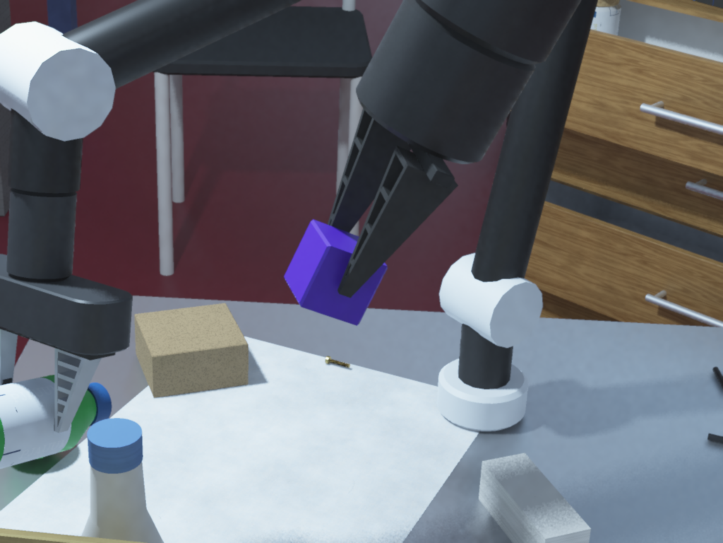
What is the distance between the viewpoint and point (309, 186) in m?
3.244

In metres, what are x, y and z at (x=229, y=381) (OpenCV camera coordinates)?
(-0.120, 0.100, 1.234)

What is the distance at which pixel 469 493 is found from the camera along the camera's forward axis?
1.104 metres

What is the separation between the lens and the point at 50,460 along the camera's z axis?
1.122 meters

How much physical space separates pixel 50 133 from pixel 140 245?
2.070 metres

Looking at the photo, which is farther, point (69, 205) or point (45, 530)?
point (45, 530)

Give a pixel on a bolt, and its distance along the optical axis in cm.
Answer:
(336, 362), 127.7 cm

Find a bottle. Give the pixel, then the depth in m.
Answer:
[37,419], 0.897 m

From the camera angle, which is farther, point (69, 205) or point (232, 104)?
point (232, 104)

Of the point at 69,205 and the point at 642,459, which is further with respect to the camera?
the point at 642,459

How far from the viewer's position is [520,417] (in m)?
1.197

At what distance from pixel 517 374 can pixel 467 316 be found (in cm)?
9.1

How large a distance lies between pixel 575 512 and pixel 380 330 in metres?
0.374

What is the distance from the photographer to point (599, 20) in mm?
1993

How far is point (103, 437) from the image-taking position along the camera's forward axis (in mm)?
741

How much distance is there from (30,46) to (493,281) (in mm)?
456

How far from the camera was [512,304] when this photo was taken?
1.139m

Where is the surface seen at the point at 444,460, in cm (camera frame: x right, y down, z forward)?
(7.0, 16.0, 114.4)

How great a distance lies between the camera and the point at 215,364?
48.06 inches
